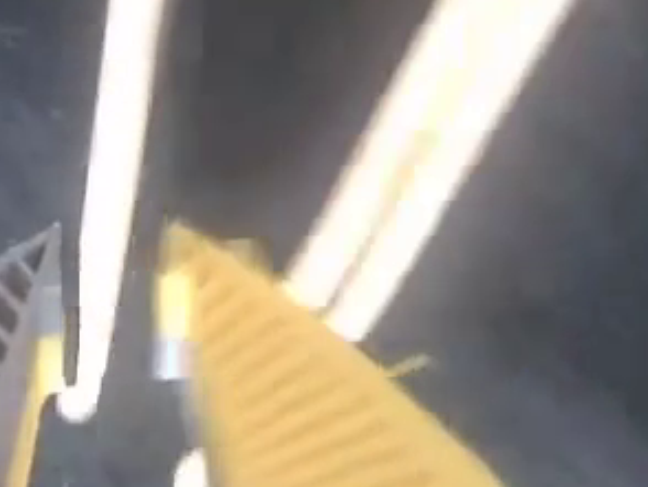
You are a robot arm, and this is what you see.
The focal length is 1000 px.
The camera is separated from the surface at (633, 450) by 15.6 cm.
The distance between the lens and the surface at (263, 115) is 13.9 cm.
The estimated distance from the surface at (549, 45) to the surface at (197, 16) is 4.6 cm.
The surface at (153, 49) appears at a camera distance of 13.5 cm.
In this image, the depth of the surface at (549, 45) is roughly 13.2 cm.
In this photo, of the surface at (355, 362) and the surface at (184, 172), the one closer to the camera is the surface at (355, 362).
The distance between the camera and the surface at (197, 16) comes out to 13.3 cm.
The Euclidean distance from the surface at (355, 362) to the surface at (633, 450) measures 6.7 cm.
